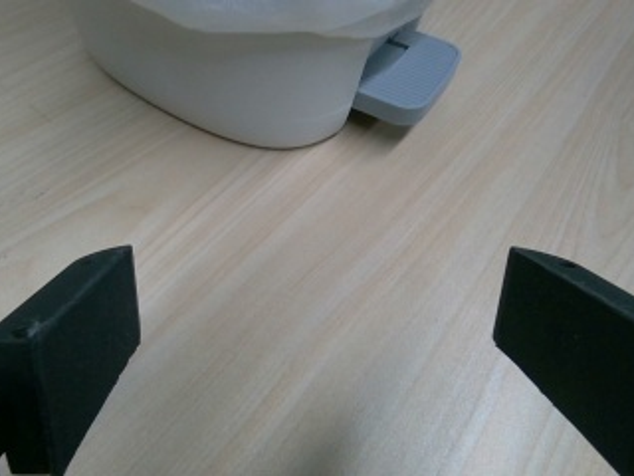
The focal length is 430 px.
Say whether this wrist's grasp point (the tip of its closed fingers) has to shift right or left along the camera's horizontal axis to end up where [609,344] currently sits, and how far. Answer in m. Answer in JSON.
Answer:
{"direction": "right", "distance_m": 0.047}

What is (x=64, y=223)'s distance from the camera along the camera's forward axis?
0.18 m

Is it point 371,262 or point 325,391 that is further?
point 371,262

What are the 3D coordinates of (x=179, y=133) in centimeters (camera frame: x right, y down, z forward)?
(-7.2, -5.4, 21.8)

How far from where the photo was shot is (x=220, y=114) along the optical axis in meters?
0.20

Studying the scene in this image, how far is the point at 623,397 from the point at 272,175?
16.6 cm

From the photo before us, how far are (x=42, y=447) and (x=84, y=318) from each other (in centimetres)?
2.0

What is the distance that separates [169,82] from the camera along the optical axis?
0.20 meters

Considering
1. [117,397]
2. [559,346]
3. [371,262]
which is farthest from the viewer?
[371,262]

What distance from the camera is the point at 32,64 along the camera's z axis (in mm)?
232

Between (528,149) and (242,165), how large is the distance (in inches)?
6.22

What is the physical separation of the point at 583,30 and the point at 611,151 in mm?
132

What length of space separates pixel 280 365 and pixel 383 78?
147 millimetres

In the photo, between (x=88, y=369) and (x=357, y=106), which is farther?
(x=357, y=106)

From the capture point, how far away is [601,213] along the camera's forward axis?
0.23 metres

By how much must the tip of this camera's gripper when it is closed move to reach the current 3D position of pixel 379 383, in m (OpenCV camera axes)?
(0.023, 0.046, 0.048)

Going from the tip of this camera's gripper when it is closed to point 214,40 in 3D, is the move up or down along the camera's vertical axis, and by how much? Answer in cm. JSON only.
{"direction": "up", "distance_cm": 8.6}

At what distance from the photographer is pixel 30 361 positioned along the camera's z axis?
58 mm

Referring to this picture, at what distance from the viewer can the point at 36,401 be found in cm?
5.9

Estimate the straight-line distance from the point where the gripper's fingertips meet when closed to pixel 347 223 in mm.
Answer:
91

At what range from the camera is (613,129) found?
268 mm

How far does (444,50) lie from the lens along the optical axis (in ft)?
0.78

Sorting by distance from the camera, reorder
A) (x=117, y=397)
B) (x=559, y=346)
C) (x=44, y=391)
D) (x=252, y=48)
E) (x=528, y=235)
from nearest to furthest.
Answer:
1. (x=44, y=391)
2. (x=559, y=346)
3. (x=117, y=397)
4. (x=252, y=48)
5. (x=528, y=235)

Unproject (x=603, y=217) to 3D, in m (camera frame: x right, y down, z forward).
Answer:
(0.142, -0.010, 0.226)

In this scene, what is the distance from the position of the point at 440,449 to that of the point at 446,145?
155mm

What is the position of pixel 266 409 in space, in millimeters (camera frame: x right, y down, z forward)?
(-18, 61, 151)

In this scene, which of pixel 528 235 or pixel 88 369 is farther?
pixel 528 235
